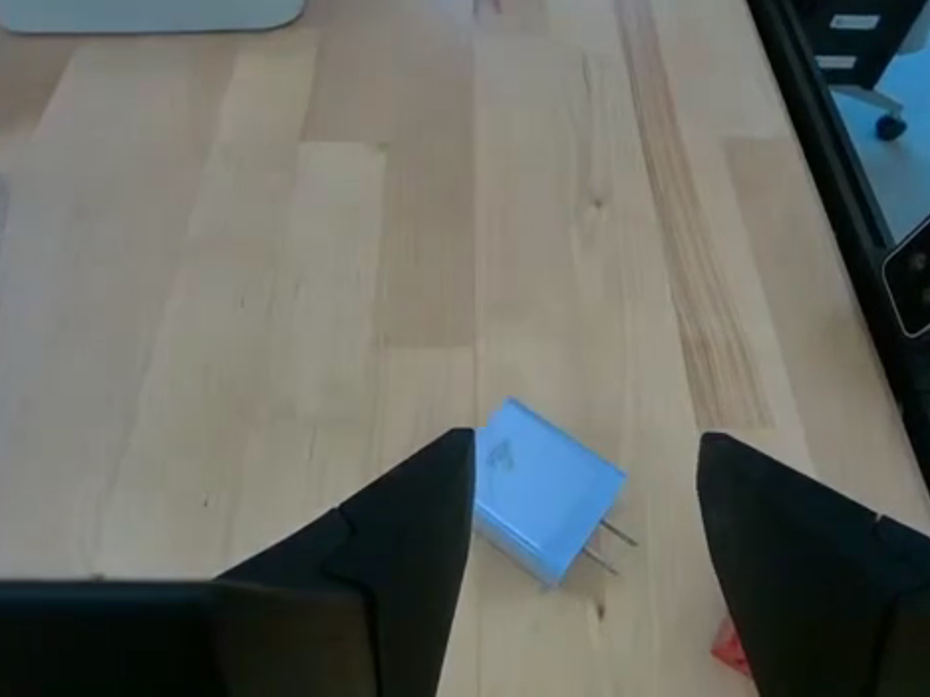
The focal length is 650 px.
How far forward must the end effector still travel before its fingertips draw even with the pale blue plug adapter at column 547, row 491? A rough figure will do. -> 10 centimeters
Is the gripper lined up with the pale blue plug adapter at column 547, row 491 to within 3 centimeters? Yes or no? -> no
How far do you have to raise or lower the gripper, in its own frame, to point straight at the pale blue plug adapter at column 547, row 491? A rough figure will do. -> down: 7 centimeters
